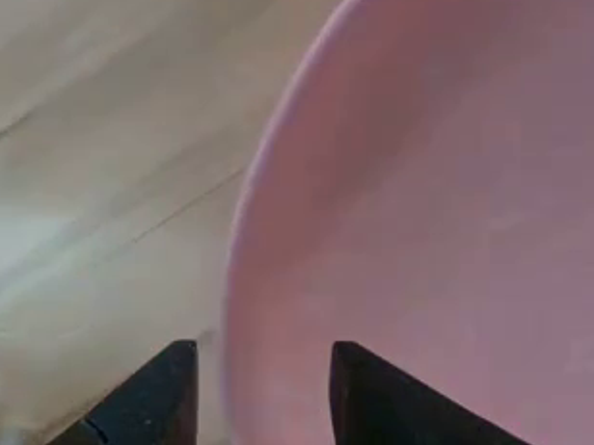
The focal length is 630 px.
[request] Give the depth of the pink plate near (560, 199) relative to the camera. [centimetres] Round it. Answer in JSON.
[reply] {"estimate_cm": 14}
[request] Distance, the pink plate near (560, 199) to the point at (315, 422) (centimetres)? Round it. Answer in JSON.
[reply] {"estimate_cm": 7}
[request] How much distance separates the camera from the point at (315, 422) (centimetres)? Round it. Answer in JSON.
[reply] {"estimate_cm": 14}
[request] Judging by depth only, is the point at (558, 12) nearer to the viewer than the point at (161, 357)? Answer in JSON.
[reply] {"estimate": false}
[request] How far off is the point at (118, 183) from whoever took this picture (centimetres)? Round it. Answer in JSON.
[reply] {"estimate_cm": 13}
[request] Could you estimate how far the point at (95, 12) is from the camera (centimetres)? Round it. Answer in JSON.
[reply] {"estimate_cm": 12}
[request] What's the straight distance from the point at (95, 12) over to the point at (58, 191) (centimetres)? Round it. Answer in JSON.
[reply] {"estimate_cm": 4}
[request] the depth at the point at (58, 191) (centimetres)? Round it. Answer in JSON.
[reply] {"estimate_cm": 13}
